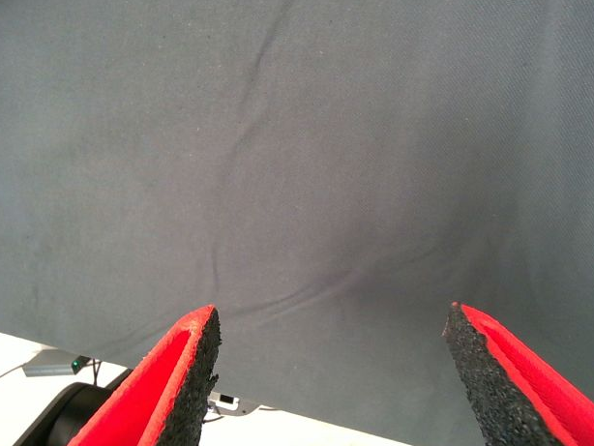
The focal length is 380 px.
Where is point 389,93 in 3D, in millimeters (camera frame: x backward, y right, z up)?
(-180, 45, 63)

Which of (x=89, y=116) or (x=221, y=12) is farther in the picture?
(x=89, y=116)

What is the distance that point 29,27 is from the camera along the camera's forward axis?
195mm

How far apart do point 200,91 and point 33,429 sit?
0.504 m

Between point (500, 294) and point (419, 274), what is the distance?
0.149ft

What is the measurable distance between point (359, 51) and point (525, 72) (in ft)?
0.252

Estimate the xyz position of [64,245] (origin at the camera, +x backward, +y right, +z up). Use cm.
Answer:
(-23.2, -14.5, -1.4)

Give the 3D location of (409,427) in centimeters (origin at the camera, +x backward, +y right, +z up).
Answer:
(-23.7, 7.3, -13.3)

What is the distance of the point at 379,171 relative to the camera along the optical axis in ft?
0.630

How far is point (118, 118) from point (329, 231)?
13.0 cm

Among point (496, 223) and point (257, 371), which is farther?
point (257, 371)

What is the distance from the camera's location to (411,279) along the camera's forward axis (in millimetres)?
207

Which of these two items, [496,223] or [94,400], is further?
[94,400]

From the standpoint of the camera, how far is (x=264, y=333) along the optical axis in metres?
0.232

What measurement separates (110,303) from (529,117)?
0.856 ft

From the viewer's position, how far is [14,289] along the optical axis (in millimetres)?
249

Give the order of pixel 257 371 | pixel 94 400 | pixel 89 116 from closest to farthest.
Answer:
pixel 89 116 < pixel 257 371 < pixel 94 400

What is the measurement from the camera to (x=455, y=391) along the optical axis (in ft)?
0.737

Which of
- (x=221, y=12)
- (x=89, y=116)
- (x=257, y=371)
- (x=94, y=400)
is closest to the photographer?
(x=221, y=12)

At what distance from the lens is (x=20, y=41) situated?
198 mm

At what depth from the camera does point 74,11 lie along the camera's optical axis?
0.189m

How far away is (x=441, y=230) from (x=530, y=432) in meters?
0.140

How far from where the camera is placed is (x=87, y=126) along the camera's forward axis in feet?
0.677
